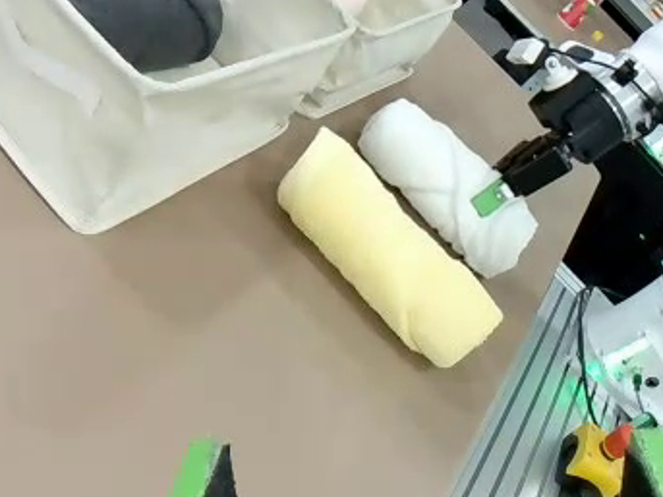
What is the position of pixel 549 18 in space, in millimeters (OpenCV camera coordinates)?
(701, -762, 2136)

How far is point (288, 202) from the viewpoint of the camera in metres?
0.578

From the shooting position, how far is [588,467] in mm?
797

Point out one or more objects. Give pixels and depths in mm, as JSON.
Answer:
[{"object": "dark grey towel", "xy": [149, 12], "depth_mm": 541}, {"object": "white towel", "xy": [441, 180], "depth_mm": 691}, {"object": "yellow towel", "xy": [383, 244], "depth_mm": 560}]

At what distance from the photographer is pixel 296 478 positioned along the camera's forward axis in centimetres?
45.1

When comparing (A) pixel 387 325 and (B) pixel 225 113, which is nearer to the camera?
(B) pixel 225 113

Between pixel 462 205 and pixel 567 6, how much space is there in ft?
6.194

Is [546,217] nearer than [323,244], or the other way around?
[323,244]

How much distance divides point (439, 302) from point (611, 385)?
1.921ft

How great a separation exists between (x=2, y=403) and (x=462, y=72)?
85.8 centimetres

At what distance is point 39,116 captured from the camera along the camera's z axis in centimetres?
45.2

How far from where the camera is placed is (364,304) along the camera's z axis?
593mm

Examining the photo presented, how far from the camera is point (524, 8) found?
202.1 cm

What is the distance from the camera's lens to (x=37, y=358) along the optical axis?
396mm

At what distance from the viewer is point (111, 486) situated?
1.234 feet

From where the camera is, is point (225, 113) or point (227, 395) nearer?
point (227, 395)

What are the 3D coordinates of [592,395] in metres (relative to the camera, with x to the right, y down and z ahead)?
(0.386, 0.220, 0.977)

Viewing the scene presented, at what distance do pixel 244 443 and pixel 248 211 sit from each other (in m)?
0.209
